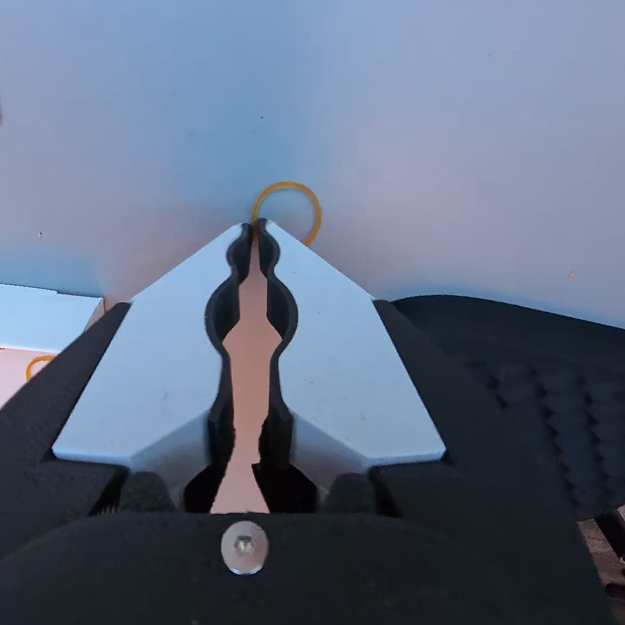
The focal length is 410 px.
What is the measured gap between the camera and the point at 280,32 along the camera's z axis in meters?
0.111

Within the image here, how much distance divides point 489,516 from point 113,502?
0.053m

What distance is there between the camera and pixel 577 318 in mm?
193

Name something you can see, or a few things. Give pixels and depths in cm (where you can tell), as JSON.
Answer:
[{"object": "grey table", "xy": [403, 37], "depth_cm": 11.7}, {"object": "black chair seat", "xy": [589, 397], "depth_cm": 19.5}, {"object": "yellow rubber band", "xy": [290, 186]}]

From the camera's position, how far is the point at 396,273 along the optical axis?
0.170 m

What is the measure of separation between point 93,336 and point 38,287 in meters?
0.101

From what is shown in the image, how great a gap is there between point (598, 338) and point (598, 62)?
0.352 ft

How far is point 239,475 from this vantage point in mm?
247

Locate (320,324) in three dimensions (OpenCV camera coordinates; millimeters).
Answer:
(1, 2, 91)

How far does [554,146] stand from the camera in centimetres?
14.4

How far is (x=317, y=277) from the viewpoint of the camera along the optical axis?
0.344 feet

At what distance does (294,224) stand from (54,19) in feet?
0.324

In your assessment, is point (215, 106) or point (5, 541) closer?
point (5, 541)

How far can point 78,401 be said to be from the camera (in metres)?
0.070

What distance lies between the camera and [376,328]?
9.2 cm

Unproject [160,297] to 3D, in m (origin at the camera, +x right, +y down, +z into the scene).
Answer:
(-0.037, -0.004, 0.093)
